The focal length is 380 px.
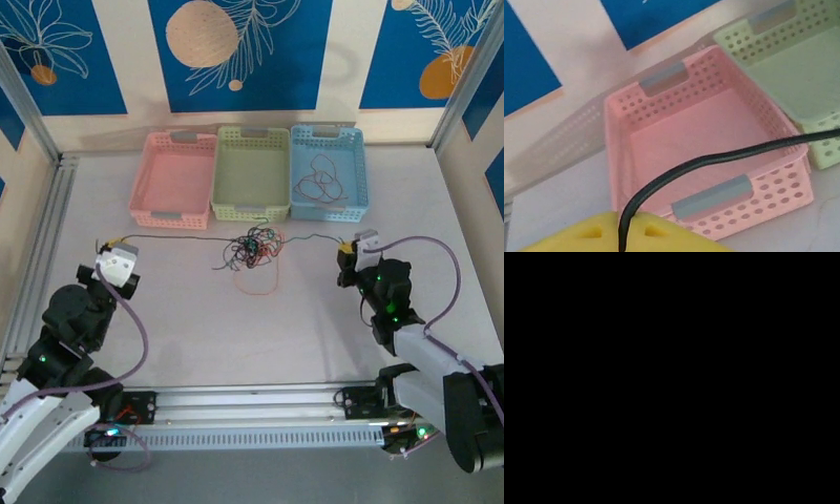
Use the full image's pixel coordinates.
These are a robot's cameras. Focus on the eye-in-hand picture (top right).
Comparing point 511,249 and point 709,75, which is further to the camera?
point 709,75

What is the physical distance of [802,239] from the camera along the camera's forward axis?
410mm

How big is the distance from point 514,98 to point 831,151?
47.3 cm

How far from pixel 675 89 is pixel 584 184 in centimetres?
21.5

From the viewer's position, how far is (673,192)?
20.47 inches

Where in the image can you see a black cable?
[763,150]

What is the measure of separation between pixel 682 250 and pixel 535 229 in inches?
21.91

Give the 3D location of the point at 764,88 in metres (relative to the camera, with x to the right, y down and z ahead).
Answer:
(0.109, -0.047, 0.475)

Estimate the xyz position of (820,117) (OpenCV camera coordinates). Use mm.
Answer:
(146, -10, 406)

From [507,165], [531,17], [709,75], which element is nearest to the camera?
[531,17]

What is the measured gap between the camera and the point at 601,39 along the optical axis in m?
0.61

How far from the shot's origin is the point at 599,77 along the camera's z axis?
0.64 metres

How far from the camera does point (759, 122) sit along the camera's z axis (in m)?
0.55

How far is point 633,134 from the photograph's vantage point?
2.153 ft

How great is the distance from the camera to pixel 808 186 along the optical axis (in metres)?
0.42

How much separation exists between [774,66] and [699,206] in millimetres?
343

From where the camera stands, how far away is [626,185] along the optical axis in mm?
498

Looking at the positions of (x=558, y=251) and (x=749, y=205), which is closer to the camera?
(x=558, y=251)
